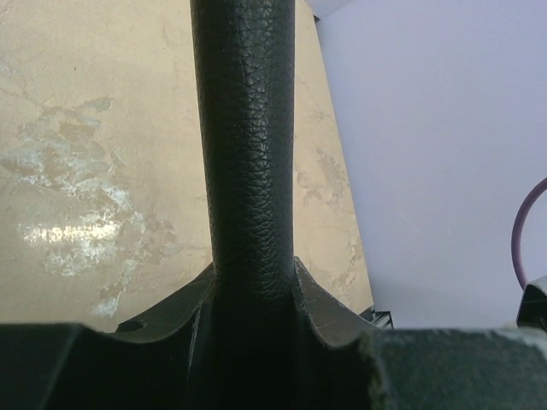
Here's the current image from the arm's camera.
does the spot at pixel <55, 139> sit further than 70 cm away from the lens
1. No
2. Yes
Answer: 1
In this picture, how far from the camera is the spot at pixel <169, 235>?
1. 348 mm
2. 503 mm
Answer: 1
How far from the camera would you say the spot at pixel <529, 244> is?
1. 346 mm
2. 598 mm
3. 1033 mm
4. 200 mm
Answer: 2
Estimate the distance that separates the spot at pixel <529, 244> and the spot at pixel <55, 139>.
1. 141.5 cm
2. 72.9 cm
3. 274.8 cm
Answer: 2
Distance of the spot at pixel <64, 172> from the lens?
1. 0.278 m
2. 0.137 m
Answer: 1
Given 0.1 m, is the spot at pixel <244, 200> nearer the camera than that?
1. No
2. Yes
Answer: 2
